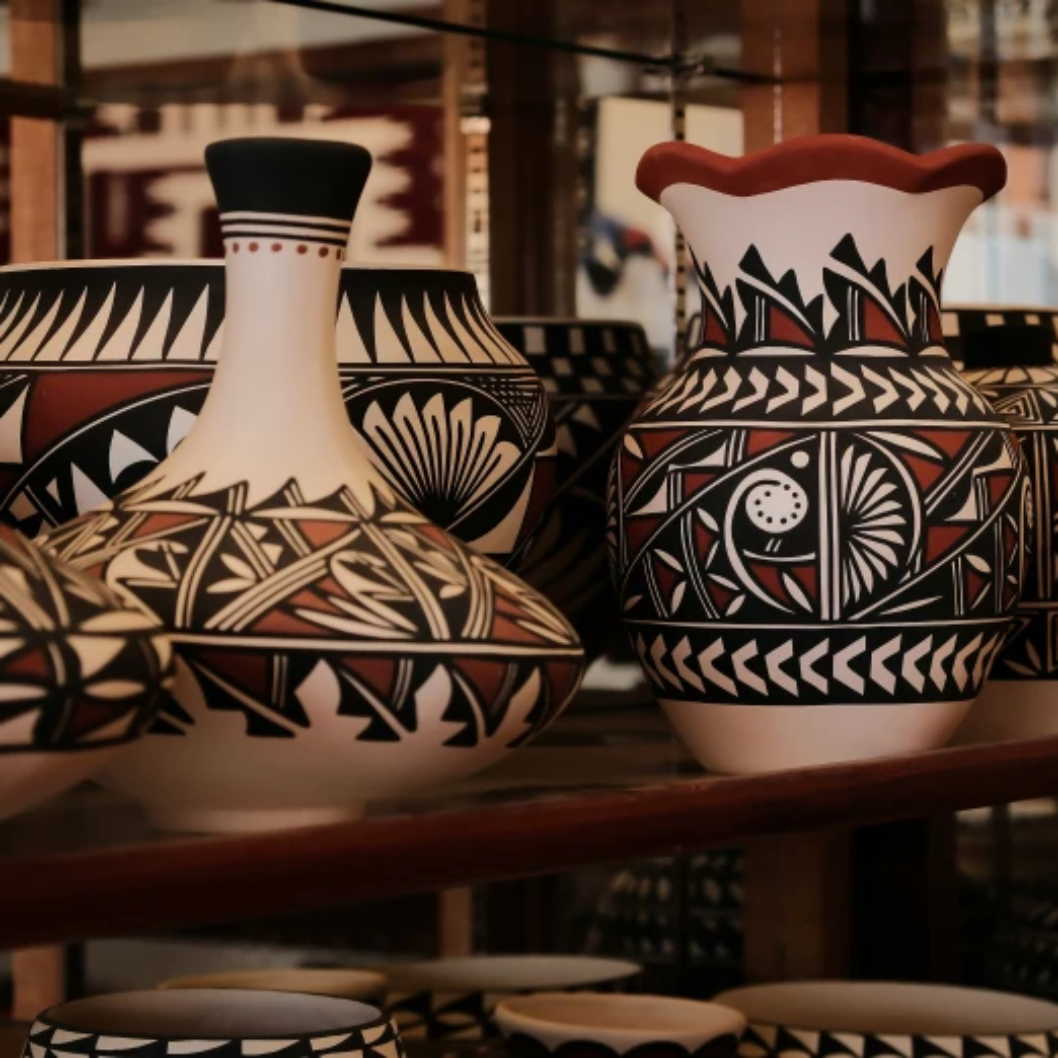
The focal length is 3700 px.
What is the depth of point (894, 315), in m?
1.584
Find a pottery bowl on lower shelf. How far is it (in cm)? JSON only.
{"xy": [898, 1022], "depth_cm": 190.0}
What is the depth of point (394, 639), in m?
1.327
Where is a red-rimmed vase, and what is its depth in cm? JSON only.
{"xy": [815, 465], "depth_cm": 152.9}
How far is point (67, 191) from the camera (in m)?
2.053
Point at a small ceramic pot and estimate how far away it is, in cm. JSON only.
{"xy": [157, 359], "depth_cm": 151.0}
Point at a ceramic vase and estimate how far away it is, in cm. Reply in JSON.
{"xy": [309, 560], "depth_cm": 134.3}
